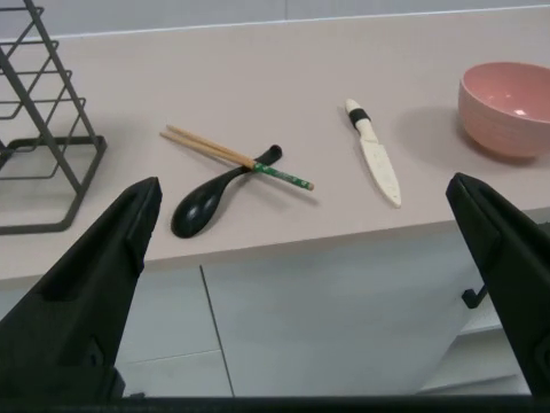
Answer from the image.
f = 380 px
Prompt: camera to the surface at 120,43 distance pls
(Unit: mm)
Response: Looks like 731 millimeters.

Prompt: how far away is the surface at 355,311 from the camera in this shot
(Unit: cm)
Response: Estimated at 50.6 centimeters.

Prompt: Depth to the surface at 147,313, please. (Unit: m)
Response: 0.425 meters.

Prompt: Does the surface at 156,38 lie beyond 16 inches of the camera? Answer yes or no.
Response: Yes.

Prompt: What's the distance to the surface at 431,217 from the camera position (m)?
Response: The surface at 431,217 sits about 0.376 meters away.

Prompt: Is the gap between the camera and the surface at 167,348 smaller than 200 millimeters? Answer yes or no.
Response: No.

